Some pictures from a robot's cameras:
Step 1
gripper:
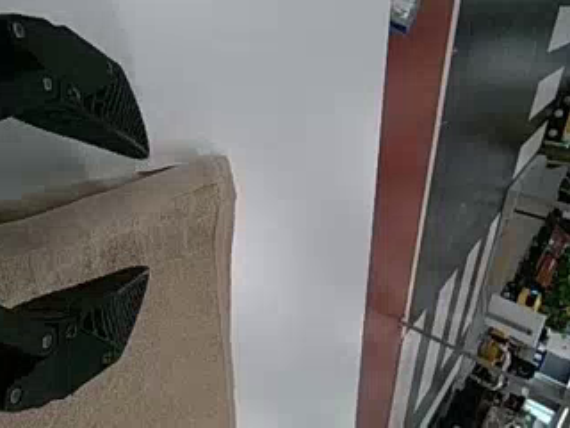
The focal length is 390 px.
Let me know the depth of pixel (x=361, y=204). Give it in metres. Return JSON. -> {"result_m": 0.453}
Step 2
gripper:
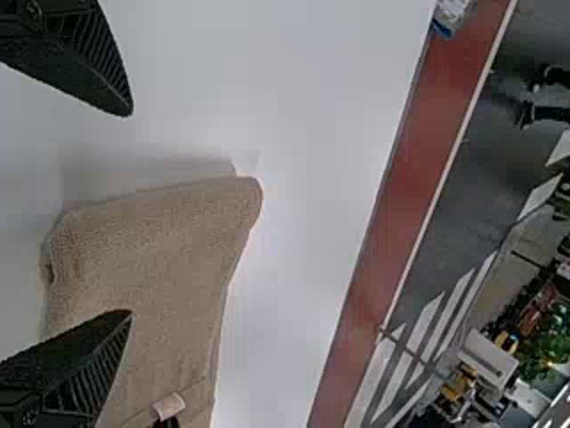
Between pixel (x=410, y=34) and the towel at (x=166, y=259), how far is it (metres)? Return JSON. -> {"result_m": 0.360}
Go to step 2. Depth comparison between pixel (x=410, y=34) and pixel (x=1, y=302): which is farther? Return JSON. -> {"result": "pixel (x=410, y=34)"}
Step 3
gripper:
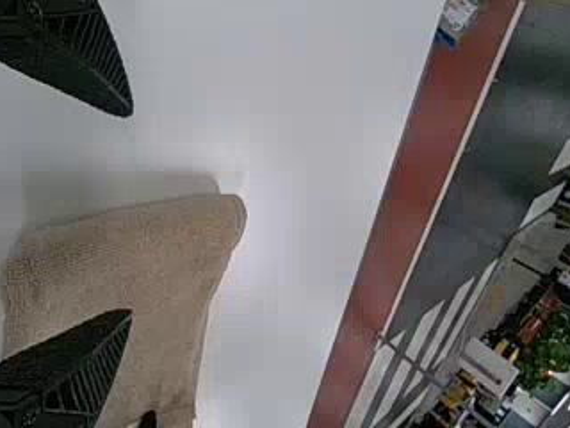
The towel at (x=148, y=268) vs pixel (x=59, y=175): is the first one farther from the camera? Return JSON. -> {"result": true}
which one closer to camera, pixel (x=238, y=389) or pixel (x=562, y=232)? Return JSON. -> {"result": "pixel (x=238, y=389)"}
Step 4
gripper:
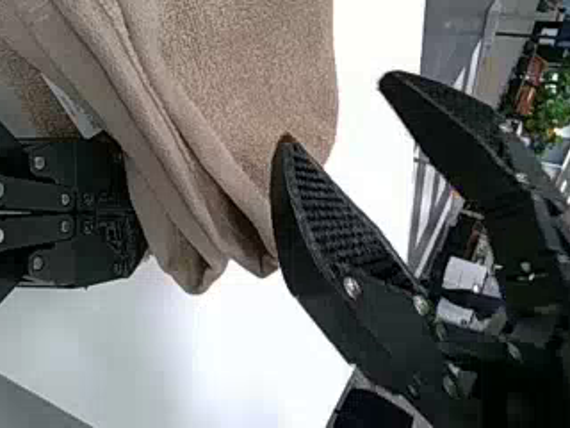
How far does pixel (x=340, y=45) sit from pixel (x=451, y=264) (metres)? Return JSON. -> {"result_m": 8.822}
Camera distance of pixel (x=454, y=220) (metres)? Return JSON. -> {"result_m": 8.758}
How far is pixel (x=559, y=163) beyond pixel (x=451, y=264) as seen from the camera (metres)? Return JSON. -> {"result_m": 2.992}
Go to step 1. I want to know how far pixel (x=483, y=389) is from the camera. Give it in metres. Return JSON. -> {"result_m": 8.030}
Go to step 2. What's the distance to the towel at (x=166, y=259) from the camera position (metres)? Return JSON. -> {"result_m": 0.312}
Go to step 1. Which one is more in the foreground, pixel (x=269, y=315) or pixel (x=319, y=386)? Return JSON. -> {"result": "pixel (x=269, y=315)"}
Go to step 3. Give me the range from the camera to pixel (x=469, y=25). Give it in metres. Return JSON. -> {"result_m": 1.820}
